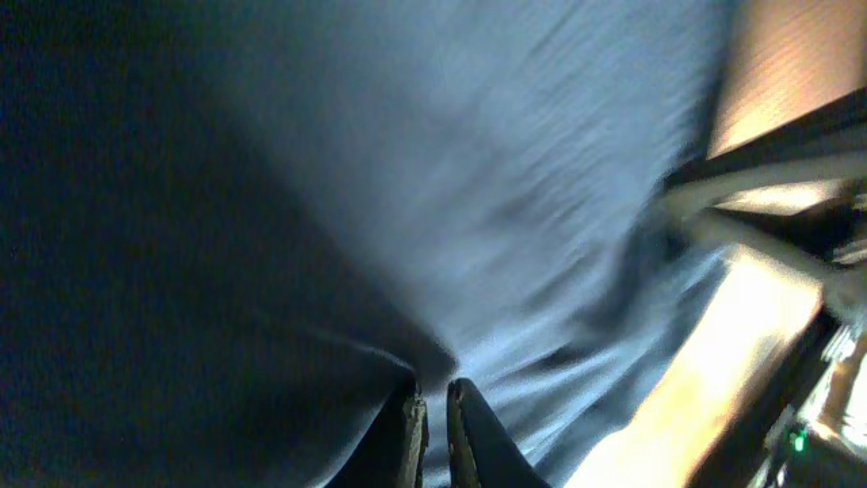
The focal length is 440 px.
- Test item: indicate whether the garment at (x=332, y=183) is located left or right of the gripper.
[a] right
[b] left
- [b]
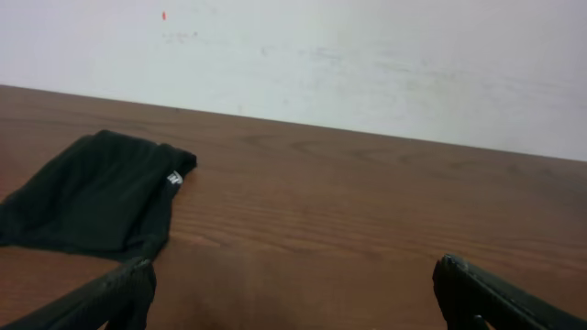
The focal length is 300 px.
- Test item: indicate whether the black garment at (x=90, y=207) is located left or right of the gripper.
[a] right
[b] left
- [b]
